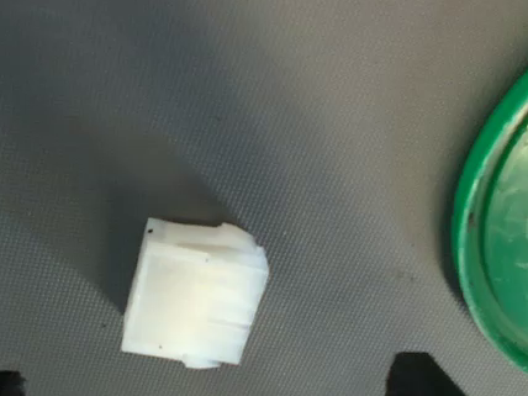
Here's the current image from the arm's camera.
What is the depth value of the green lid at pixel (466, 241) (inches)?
5.8 in.
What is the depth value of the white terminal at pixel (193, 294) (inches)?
5.6 in.
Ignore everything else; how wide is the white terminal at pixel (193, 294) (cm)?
2.5 cm wide.
